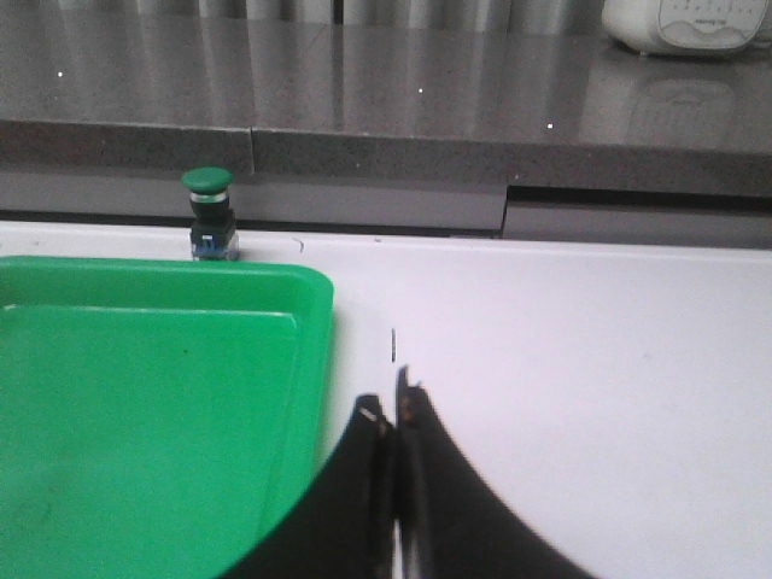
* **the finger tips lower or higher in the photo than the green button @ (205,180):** lower
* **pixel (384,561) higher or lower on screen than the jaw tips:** lower
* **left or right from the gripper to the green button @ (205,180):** left
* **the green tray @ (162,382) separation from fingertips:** 280 millimeters
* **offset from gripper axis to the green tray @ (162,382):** 137 millimeters to the left, then 116 millimeters down
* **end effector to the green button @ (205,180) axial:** 346 millimeters
